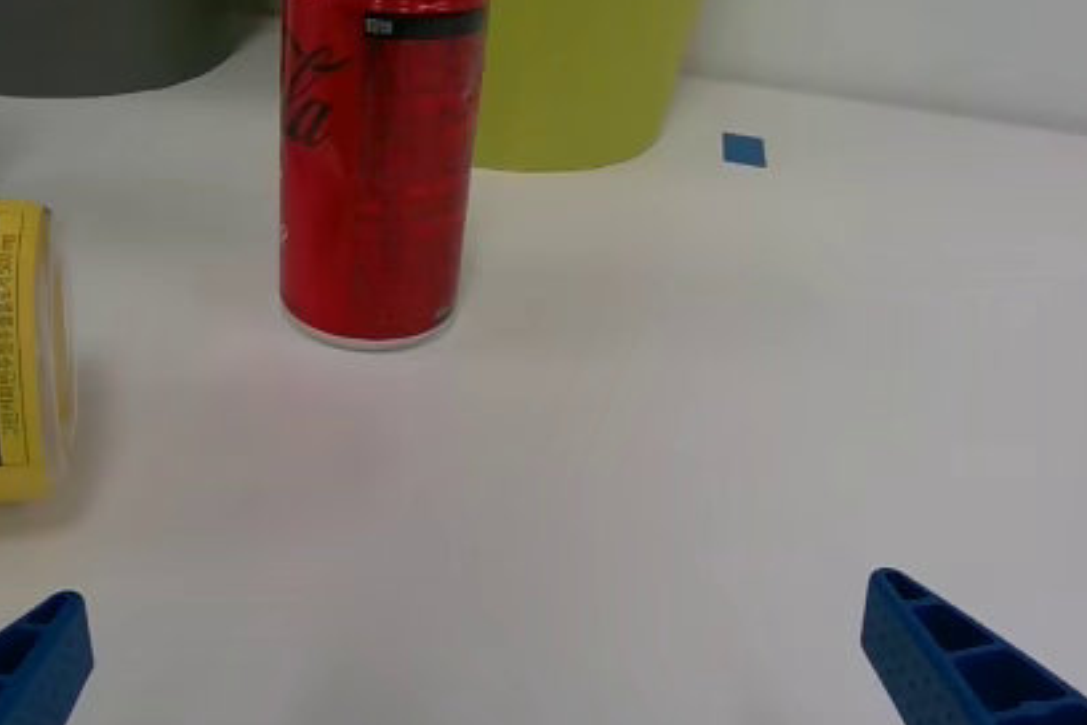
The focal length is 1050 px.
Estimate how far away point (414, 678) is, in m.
0.200
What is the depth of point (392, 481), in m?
0.249
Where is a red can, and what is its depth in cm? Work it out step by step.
Pixel: (382, 67)
Edges: (282, 132), (473, 146)
Size in the image = sqrt((473 - 282)**2 + (146 - 132)**2) = 192 px
Real size ~ 5.0 cm
Depth = focal length * real size / size in the image = 1050 * 5.0 / 192 = 27.3 cm
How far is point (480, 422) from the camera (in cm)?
27.3
